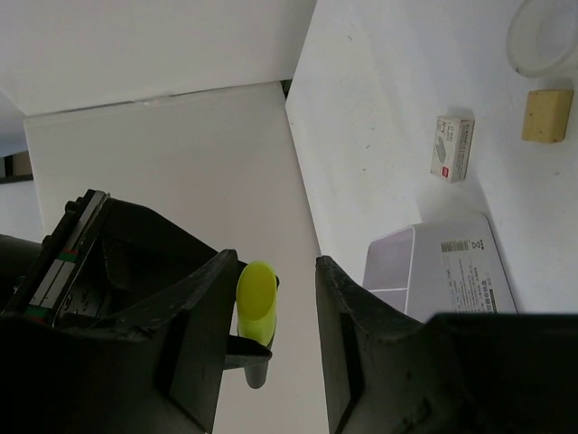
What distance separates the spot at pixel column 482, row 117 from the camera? From the lens, the spot at pixel column 482, row 117 is about 28.5 cm away.
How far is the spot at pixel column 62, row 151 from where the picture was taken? The z-distance from the camera to the spot at pixel column 62, row 151 is 71.6 cm.
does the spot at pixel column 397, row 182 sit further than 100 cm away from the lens No.
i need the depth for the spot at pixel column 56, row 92 The z-distance from the camera to the spot at pixel column 56, row 92 is 68.3 cm.
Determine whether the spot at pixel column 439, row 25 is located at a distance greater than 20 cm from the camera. Yes.
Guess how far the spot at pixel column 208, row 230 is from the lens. The spot at pixel column 208, row 230 sits 74.0 cm from the camera.
